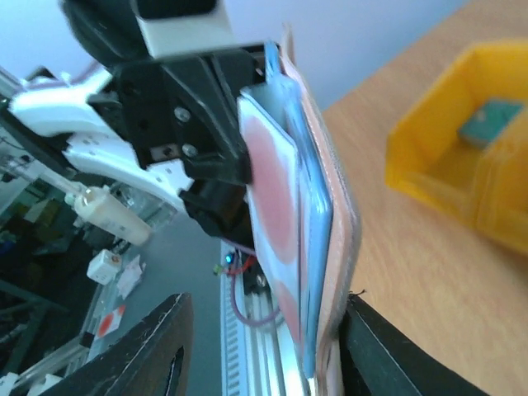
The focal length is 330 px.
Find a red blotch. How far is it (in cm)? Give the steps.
Position in the image: (272, 197)
Opposite edges: (257, 118), (284, 262)
Size in the image = sqrt((284 - 257)**2 + (262 - 118)**2) = 147 px
Physical size ~ 4.8 cm
Distance = focal length * physical size / size in the image = 330 * 4.8 / 147 = 10.8 cm
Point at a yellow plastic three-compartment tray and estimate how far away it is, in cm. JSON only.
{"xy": [466, 169], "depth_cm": 35.8}
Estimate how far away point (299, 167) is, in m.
0.078
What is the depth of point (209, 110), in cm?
14.1
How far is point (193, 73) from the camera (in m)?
0.156
